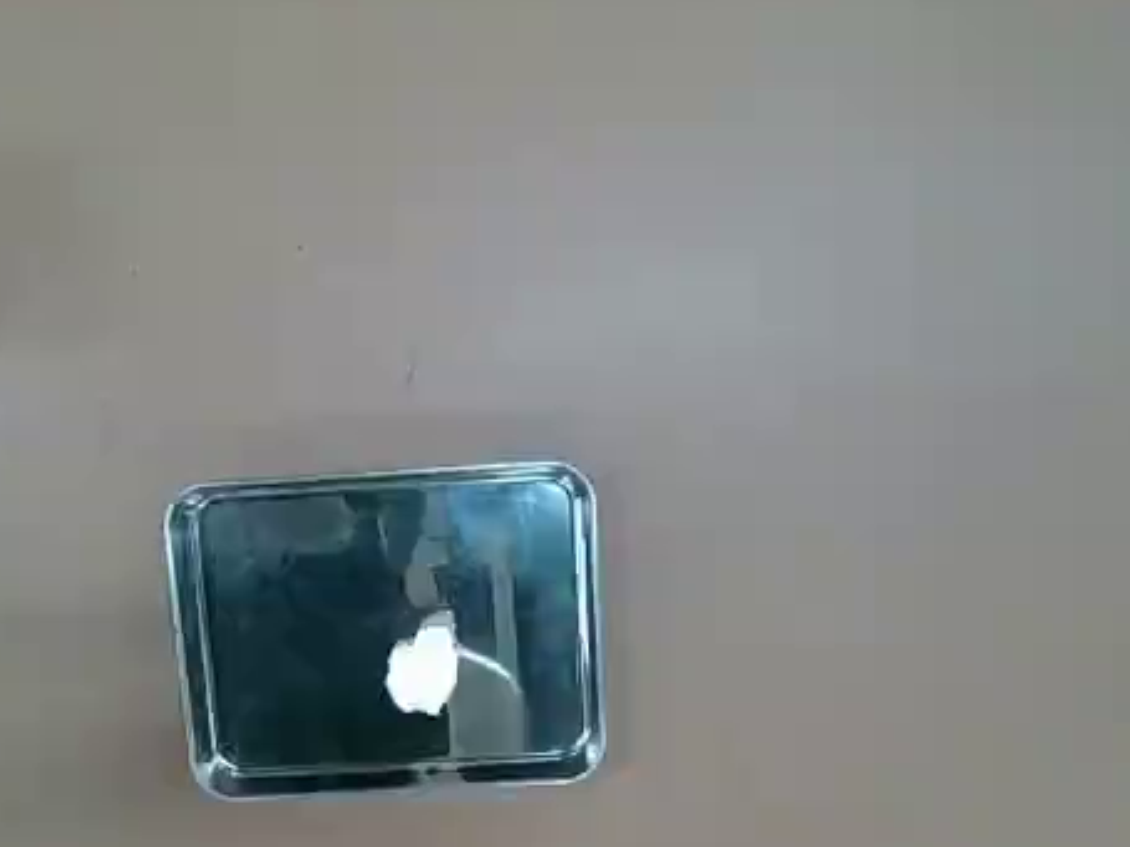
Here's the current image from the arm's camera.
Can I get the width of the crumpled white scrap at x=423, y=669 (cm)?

4.3

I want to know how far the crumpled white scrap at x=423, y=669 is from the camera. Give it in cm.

61.4

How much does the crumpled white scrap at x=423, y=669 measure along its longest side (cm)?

6.3

